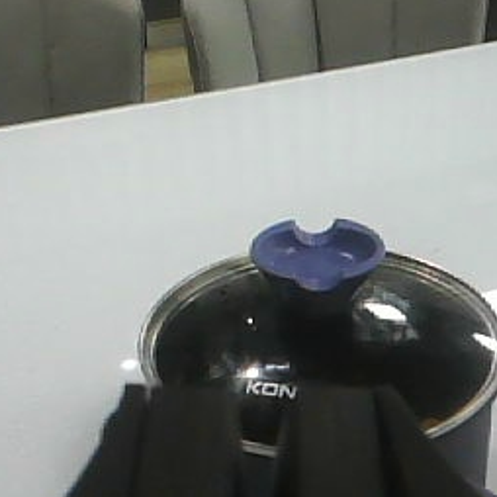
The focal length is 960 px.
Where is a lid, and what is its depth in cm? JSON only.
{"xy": [325, 308], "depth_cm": 42.3}
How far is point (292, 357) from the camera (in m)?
0.425
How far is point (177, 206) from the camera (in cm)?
76.7
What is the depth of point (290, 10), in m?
1.404
